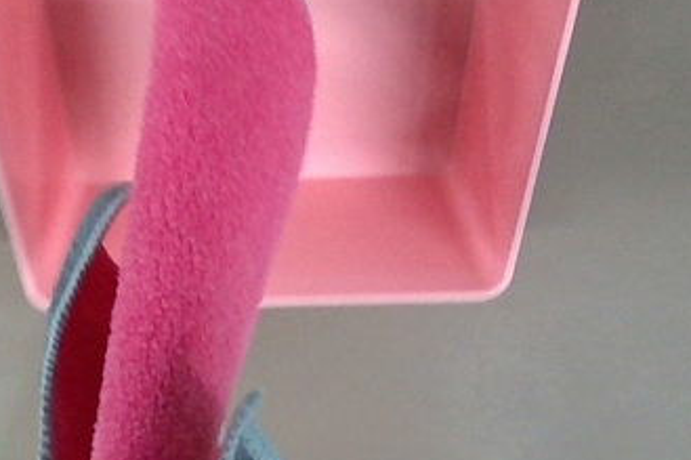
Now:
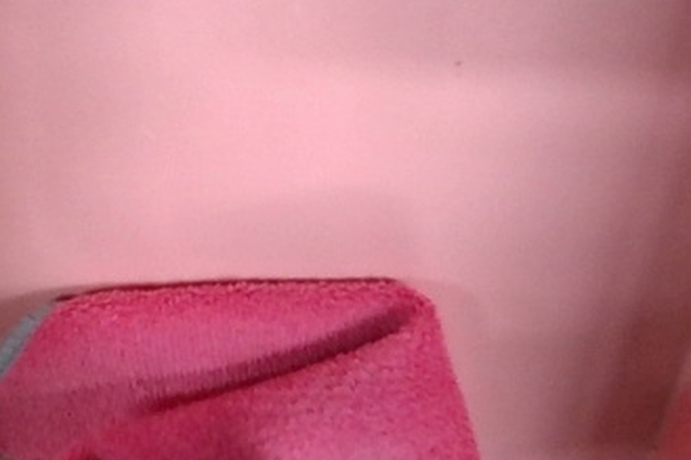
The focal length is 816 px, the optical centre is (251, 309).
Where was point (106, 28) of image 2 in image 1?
out of view
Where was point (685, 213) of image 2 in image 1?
out of view
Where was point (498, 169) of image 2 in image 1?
out of view
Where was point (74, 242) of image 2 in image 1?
out of view
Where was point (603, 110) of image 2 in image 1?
out of view
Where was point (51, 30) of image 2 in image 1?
out of view
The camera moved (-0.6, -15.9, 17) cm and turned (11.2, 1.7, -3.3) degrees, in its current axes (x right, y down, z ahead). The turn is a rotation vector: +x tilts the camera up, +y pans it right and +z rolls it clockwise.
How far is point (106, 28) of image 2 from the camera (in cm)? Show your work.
Same point in image 1: out of view, so can't triangulate
Depth by eye ≈ 17.5 cm
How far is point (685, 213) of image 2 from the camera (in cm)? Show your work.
Same point in image 1: out of view, so can't triangulate
Depth by eye ≈ 19.8 cm
